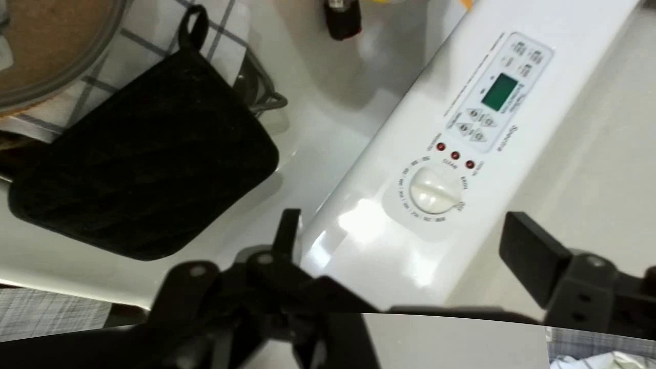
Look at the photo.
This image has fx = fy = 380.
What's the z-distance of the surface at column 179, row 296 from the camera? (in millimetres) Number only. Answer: 96
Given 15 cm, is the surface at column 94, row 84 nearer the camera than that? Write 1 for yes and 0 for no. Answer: 0
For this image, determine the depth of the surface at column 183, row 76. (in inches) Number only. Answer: 11
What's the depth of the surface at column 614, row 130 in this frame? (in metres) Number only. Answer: 0.54
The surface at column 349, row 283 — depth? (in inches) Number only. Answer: 15
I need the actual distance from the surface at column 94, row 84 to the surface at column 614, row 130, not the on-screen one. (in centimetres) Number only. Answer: 64
